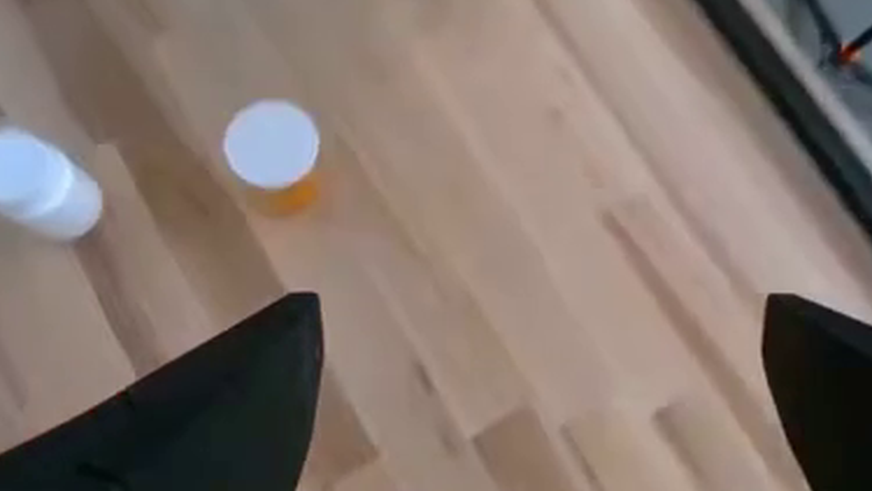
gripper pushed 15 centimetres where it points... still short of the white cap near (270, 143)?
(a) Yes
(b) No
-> a
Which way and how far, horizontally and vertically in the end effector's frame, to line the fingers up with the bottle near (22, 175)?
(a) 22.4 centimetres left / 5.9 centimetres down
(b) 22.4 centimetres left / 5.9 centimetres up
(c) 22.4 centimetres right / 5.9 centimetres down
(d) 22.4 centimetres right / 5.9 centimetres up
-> a
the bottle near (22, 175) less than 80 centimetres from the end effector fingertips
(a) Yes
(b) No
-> a
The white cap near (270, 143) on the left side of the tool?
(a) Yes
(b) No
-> a
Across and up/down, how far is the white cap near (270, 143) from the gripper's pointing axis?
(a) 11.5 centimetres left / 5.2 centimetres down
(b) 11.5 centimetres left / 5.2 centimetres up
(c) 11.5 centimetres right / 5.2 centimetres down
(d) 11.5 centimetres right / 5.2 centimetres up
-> a
